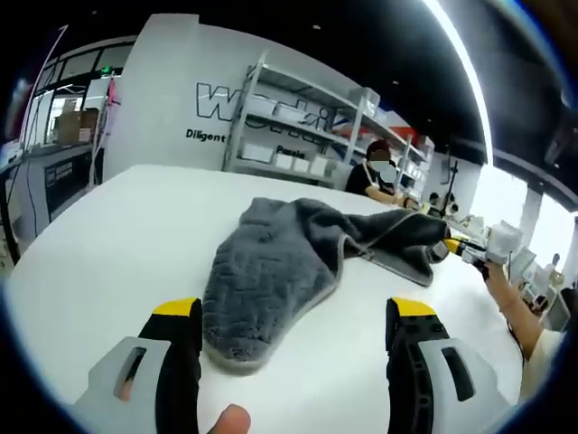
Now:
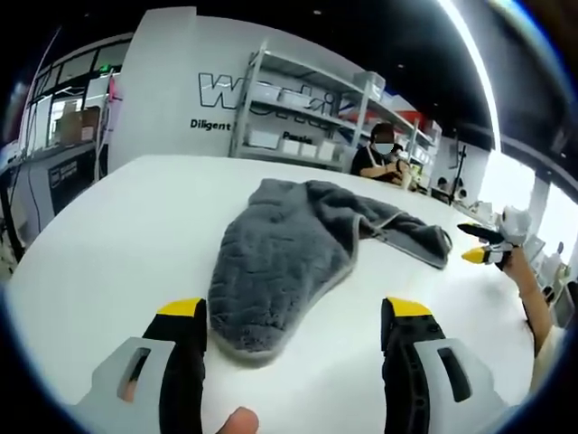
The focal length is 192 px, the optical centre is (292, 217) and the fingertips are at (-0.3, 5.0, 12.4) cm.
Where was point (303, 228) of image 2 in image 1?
[291, 248]
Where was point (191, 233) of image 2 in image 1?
[183, 249]
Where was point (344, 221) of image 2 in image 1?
[330, 241]
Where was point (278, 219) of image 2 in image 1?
[267, 239]
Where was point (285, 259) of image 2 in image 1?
[272, 279]
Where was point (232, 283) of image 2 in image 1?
[222, 300]
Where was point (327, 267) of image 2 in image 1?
[311, 286]
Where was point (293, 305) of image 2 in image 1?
[277, 321]
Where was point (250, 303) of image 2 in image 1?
[238, 318]
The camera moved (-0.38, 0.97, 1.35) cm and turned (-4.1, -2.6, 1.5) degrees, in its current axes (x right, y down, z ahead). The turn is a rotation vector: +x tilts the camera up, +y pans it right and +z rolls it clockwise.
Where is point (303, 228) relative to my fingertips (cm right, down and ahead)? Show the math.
In image 1: (291, 248)
Lens distortion: small
Corrected for the turn = (291, 248) rotated by (4.1, 2.6, -1.5) degrees = (300, 234)
Shift in y = 234 - 228 = 6 px, too small to triangulate
Depth by eye ≈ 24.6 cm
Right of the camera = (x - centre x) × depth / focal length = (303 - 292) × 24.6 / 192 = 1.4 cm
Down from the camera = (y - centre y) × depth / focal length = (228 - 217) × 24.6 / 192 = 1.4 cm
Offset = (right, down, depth) - fingertips = (1.4, 1.4, 24.6) - (-0.3, 5.0, 12.4) = (1.7, -3.6, 12.2) cm
Would the fingertips close on that exact spot? no
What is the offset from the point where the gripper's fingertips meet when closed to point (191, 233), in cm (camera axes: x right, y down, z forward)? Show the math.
In image 1: (183, 249)
Lens distortion: too large to triangulate
Depth by eye ≈ 23.3 cm
Right of the camera ≈ -13.7 cm
Down from the camera ≈ 2.2 cm
Offset = (right, down, depth) - fingertips = (-13.7, 2.2, 23.3) - (-0.3, 5.0, 12.4) = (-13.4, -2.8, 10.9) cm
Would the fingertips close on that exact spot? no
